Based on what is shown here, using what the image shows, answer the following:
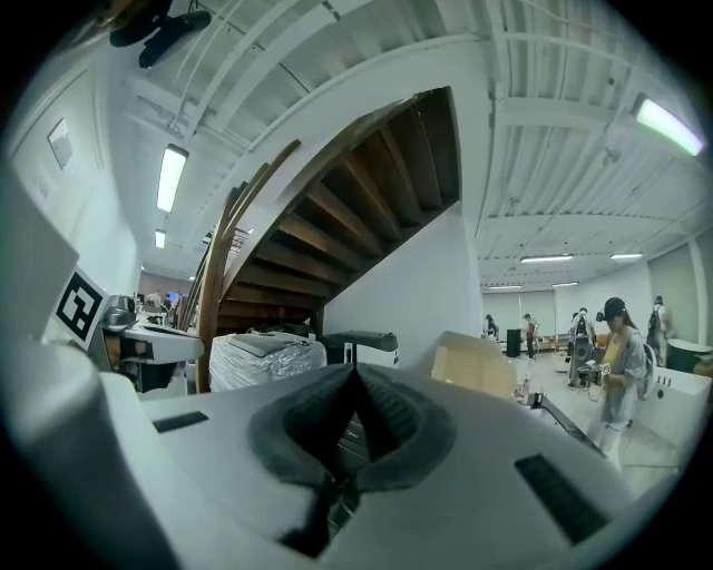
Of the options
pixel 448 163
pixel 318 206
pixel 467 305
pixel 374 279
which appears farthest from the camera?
pixel 374 279

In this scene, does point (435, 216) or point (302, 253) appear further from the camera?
point (435, 216)

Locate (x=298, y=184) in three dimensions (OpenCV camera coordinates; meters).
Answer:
(-0.333, -0.562, 0.853)

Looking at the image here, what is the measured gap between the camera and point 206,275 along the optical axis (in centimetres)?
110.6

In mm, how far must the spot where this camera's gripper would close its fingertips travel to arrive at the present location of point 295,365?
781

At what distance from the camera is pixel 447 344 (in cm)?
134.1

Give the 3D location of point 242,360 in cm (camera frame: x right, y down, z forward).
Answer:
(-54.5, 37.3, 67.1)

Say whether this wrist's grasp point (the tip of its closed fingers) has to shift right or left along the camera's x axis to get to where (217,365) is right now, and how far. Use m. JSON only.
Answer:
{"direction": "left", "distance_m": 0.763}

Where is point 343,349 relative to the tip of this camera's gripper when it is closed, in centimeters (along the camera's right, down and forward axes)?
(-9.8, 51.0, 124.8)

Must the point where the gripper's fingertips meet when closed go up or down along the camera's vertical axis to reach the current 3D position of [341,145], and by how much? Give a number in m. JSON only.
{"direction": "up", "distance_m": 0.776}

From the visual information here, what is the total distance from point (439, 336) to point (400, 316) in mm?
445

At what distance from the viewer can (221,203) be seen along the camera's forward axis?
151.4 cm

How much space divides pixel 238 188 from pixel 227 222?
0.35m

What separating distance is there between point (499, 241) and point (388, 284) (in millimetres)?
2359

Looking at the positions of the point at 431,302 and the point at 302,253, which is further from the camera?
the point at 431,302

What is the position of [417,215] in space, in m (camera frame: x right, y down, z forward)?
(0.597, -0.656, 1.525)

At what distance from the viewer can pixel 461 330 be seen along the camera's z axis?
144.0cm

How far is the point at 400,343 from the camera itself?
65.97 inches

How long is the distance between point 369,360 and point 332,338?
382 millimetres

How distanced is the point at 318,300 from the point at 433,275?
1.43m

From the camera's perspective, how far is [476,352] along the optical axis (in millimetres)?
1001

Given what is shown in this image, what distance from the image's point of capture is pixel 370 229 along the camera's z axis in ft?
5.18

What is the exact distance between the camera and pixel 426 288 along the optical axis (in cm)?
164.0

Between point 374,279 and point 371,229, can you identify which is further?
point 374,279

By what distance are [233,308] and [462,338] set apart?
2170 millimetres

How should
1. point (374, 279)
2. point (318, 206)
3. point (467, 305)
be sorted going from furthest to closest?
point (374, 279) > point (467, 305) > point (318, 206)

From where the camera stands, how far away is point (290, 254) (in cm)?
129.4
